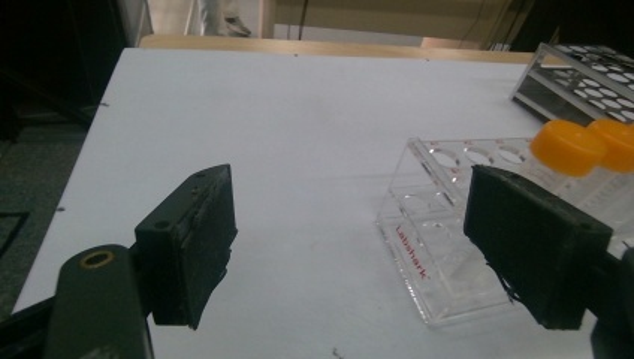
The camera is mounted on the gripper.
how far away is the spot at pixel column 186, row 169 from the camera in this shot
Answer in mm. 244 mm
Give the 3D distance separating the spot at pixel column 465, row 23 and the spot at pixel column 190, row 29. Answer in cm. 180.6 cm
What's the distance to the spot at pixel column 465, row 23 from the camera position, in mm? 1661 mm
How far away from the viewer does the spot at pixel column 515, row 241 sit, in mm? 80 mm
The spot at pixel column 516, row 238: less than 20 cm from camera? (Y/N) Y
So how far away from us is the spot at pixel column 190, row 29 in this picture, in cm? 230.1 cm
